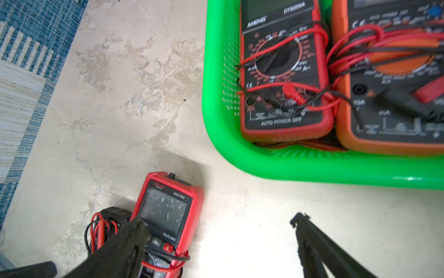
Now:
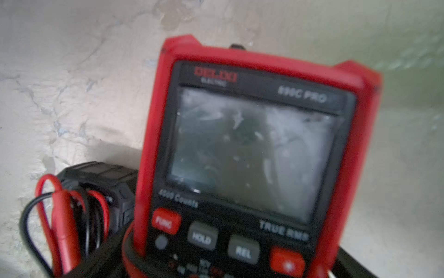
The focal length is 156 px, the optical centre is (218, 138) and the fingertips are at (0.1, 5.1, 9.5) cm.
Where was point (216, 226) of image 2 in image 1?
[151, 233]
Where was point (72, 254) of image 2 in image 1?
[101, 245]
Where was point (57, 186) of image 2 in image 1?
[101, 218]
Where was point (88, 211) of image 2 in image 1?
[109, 229]
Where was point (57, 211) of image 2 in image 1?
[98, 228]
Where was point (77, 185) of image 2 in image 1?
[106, 218]
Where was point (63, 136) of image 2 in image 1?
[101, 192]
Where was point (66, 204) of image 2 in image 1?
[102, 226]
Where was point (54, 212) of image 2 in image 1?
[97, 229]
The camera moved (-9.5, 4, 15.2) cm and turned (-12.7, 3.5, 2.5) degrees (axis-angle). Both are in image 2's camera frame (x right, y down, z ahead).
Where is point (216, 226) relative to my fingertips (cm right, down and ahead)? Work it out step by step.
In image 1: (151, 233)
Lens distortion: small
With the camera's turn undone = (151, 233) rotated by (12.7, -3.5, -2.5) degrees = (150, 195)
Parallax in x = 150 - 216 = -66 px
Pixels from centre = 150 - 218 = -68 px
Depth = (focal length * move right - pixels from centre * move ahead) / parallax = (156 * (-9.5) - (-68) * 15.2) / (-66) = (-1482 - (-1033.6)) / (-66) = -448.4 / (-66) = 6.8 cm
Right of the camera ≈ -0.1 cm
Down from the camera ≈ 3.6 cm
Offset = (right, down, depth) - fingertips = (-0.1, 3.6, 6.8) - (0.1, 5.1, 9.5) = (-0.2, -1.5, -2.7) cm
Between the fingers? no
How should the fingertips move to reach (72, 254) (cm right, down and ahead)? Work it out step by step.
In image 1: (101, 245)
Lens distortion: small, but non-square pixels can throw off triangulation
Estimated depth ≈ 8.4 cm
Right of the camera ≈ -7.9 cm
Down from the camera ≈ 5.9 cm
Offset = (right, down, depth) - fingertips = (-7.9, 5.9, 8.4) - (0.1, 5.1, 9.5) = (-8.0, 0.8, -1.1) cm
Between the fingers? no
